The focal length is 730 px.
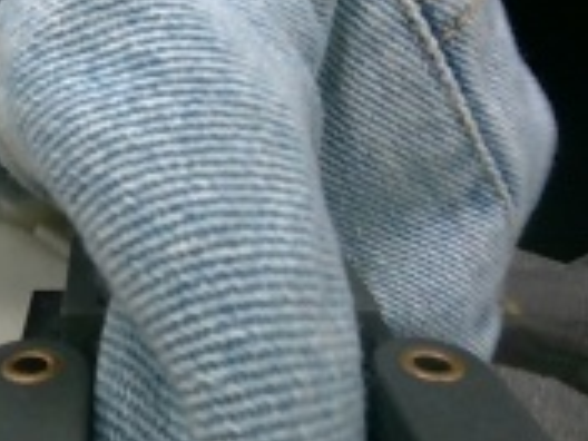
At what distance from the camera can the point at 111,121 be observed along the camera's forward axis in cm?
7.1

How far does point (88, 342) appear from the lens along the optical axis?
0.079m

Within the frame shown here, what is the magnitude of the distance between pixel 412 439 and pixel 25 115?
4.9 cm

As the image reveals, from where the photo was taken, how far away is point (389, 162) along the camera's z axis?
10.2 cm

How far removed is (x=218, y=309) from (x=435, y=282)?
45mm

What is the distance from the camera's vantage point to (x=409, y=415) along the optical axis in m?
0.071

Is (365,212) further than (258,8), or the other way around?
(365,212)

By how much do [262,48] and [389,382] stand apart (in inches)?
1.47

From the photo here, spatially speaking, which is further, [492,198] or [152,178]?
[492,198]

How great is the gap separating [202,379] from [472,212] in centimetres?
5.5

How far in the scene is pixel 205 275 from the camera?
69 millimetres

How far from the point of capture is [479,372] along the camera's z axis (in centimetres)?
7.9

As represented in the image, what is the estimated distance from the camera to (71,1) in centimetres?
7.3

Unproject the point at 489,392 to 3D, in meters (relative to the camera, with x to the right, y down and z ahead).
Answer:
(0.018, 0.017, 0.076)

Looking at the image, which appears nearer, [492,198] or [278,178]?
[278,178]

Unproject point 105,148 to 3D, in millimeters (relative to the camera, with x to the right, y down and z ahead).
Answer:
(-19, -7, 70)

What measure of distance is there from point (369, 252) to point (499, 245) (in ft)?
0.068

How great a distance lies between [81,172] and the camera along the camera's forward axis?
0.230ft

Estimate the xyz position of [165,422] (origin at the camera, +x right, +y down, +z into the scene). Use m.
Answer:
(-0.013, 0.020, 0.070)

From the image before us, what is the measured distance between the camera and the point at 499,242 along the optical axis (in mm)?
113
